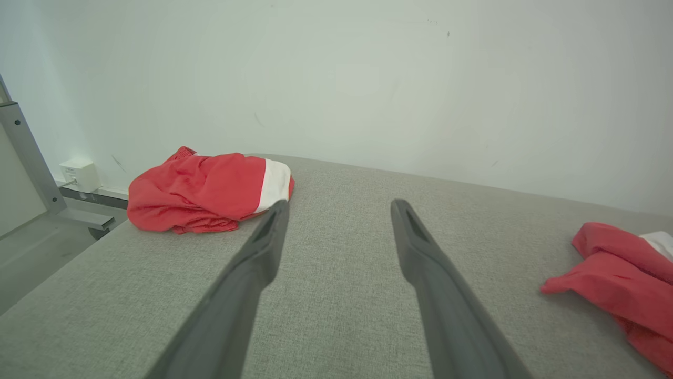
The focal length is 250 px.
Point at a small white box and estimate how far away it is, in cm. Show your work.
Pixel: (79, 176)
Endpoints: (66, 180), (96, 171)
Size in the image = √((96 - 66)² + (180 - 171)²) = 31 px
True size ≈ 9.6 cm
Depth = focal length · true size / size in the image = 250 · 9.6 / 31 = 77.4 cm
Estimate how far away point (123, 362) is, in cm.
17.0
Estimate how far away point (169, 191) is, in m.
0.286
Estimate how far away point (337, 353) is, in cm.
18.7
